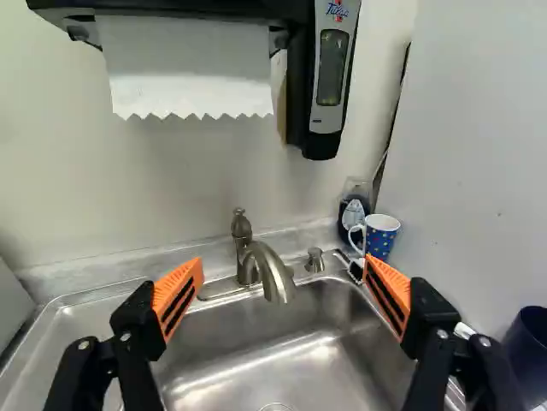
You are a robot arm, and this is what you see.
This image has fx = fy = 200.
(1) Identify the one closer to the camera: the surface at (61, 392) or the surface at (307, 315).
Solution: surface at (61, 392)
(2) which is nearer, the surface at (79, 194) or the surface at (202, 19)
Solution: surface at (202, 19)
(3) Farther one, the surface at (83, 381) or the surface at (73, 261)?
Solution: surface at (73, 261)
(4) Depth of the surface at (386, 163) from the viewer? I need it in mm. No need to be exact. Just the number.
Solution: 568
